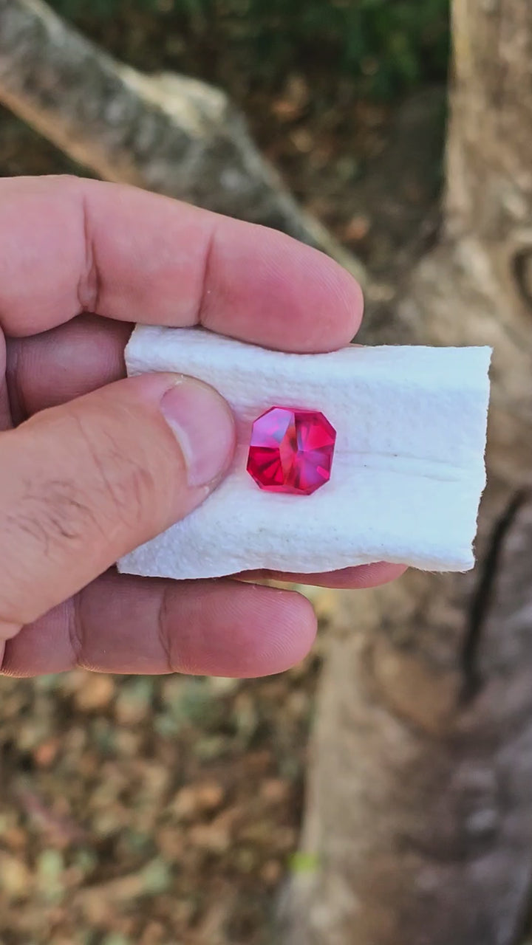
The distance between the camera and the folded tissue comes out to 0.226 m.
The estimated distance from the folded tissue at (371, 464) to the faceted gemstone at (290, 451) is 0.016 m.
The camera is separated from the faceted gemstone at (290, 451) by 0.219 m.
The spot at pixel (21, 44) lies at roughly 0.255 m from the camera.
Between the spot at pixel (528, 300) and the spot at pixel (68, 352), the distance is 0.091 m.
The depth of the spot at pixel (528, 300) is 0.253 m.
